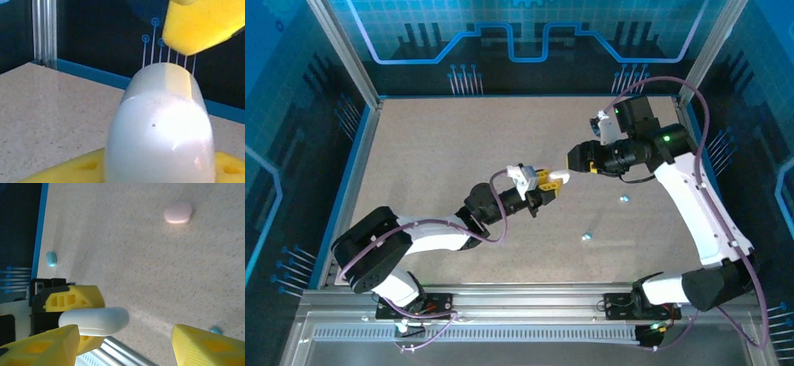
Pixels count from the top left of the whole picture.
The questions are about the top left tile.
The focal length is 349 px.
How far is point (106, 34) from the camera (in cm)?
75.7
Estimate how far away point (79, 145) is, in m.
0.506
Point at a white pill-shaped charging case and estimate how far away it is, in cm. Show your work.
Position in the image: (160, 160)
Edges: (104, 160), (214, 160)
Size in pixels = 214 - 104 = 110 px
True size: about 1.9 cm
Distance from the camera = focal length * true size / size in pixels = 349 * 1.9 / 110 = 6.0 cm
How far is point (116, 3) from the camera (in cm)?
72.4
